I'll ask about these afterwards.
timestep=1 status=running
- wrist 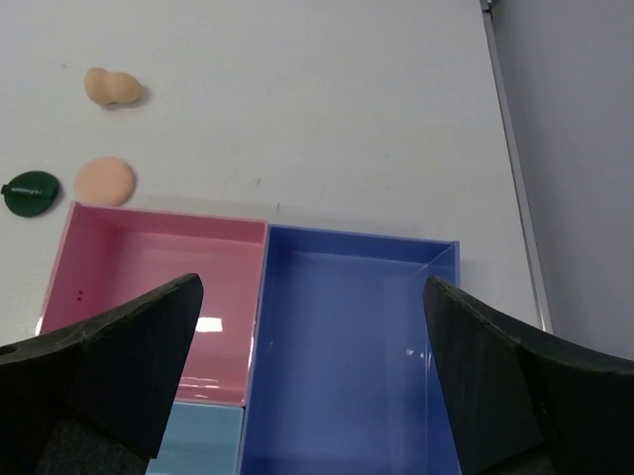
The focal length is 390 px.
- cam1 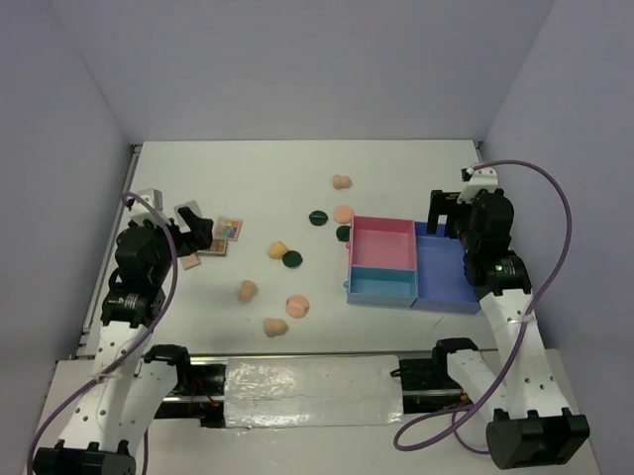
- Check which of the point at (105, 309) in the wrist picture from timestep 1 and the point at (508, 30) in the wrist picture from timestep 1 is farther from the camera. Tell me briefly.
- The point at (508, 30) in the wrist picture from timestep 1 is more distant.
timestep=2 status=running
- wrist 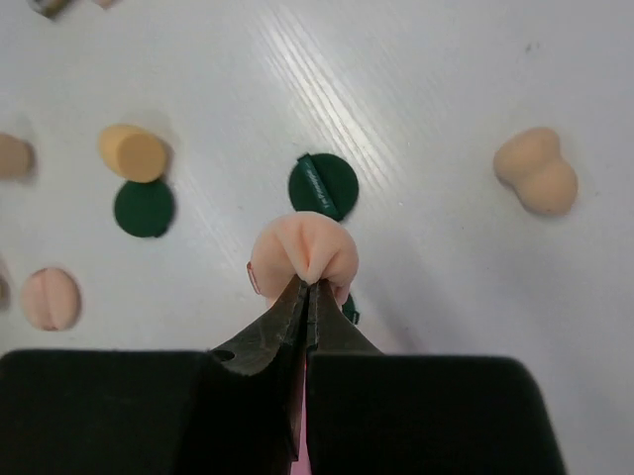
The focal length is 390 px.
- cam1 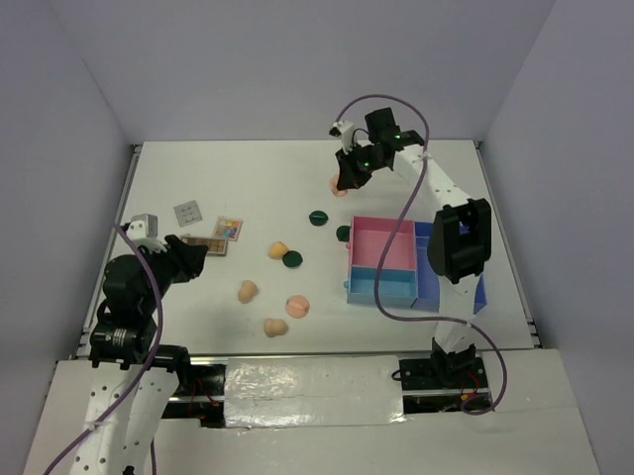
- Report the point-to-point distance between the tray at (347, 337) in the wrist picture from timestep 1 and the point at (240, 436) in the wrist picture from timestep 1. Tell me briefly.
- My estimate is 5.3in.
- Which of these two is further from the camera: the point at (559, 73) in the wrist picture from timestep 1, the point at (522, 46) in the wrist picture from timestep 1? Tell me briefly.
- It's the point at (522, 46) in the wrist picture from timestep 1.
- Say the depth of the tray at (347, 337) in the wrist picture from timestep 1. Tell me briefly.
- It's roughly 14.8in from the lens.
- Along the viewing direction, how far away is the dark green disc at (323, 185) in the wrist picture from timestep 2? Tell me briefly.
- It's 11.0in away.
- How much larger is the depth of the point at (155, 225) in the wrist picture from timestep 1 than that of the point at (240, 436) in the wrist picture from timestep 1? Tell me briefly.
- 3.2in farther.
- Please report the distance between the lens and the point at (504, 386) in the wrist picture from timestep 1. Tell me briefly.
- Somewhere near 3.2in.
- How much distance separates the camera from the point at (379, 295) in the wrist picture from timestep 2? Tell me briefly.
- 11.4in or so.
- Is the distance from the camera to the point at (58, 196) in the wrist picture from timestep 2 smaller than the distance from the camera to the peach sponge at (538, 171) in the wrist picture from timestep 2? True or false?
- false
